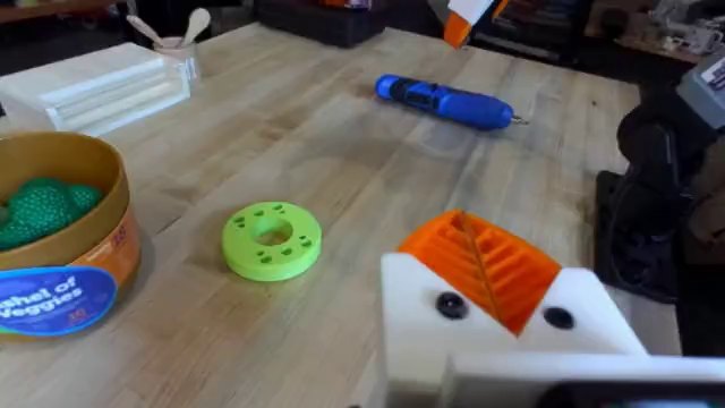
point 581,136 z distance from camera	23.8 inches
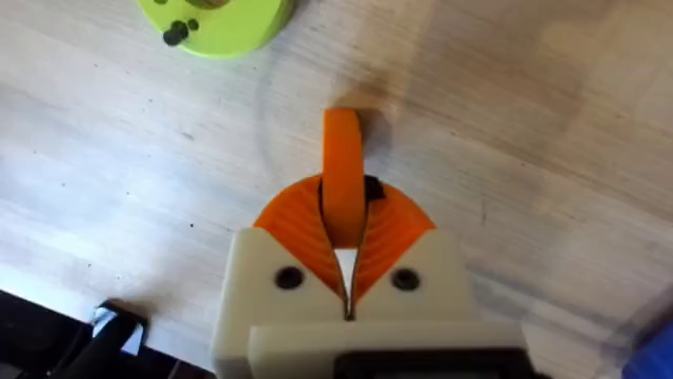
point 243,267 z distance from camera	5.5 inches
